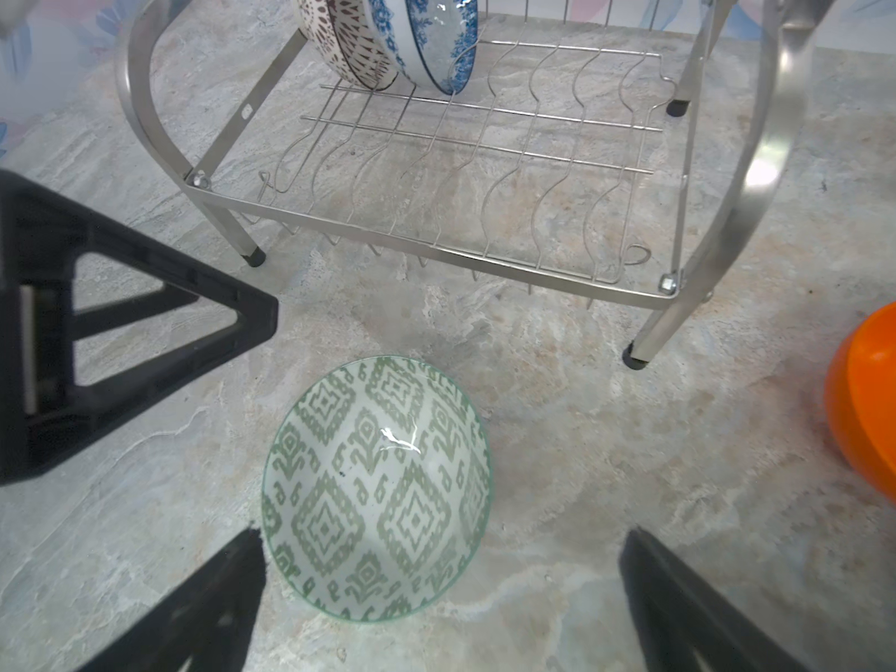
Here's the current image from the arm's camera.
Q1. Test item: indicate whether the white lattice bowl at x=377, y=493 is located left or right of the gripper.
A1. left

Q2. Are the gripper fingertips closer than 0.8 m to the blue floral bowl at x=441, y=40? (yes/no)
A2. Yes.

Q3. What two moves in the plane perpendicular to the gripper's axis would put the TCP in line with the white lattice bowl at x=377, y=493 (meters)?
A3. left 0.047, then down 0.104

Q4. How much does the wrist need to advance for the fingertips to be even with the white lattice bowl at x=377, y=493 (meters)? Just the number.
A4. 0.111

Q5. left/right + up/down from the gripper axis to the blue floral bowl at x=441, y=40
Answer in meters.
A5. left 0.009, then up 0.155

